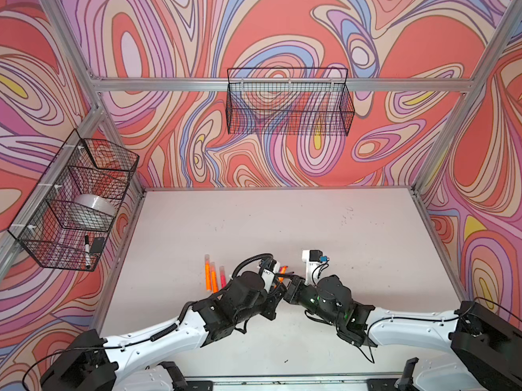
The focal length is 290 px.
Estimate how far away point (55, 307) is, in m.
0.770
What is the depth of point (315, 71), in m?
0.931
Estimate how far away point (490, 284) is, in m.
0.872
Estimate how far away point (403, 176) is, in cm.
126.7
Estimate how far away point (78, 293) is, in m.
0.861
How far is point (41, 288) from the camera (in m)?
0.726
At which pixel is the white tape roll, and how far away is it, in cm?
(95, 205), 74.5 cm
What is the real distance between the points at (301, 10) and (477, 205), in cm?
79.8
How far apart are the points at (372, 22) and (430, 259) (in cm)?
79.0
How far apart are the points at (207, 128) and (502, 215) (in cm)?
97.1
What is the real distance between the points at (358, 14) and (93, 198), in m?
0.882
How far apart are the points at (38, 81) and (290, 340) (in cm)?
95.4
